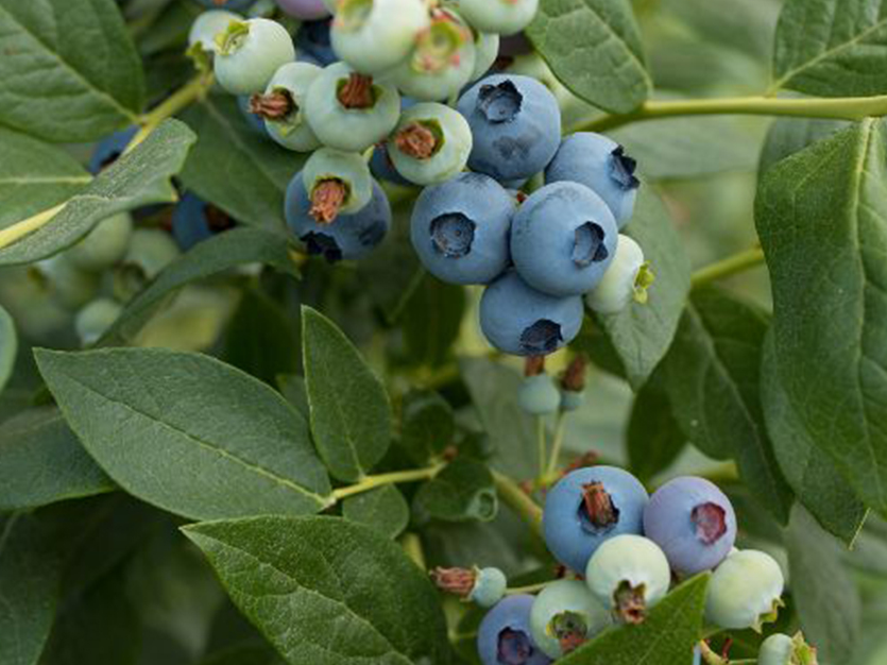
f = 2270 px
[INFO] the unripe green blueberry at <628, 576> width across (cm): 1
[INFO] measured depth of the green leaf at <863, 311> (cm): 30
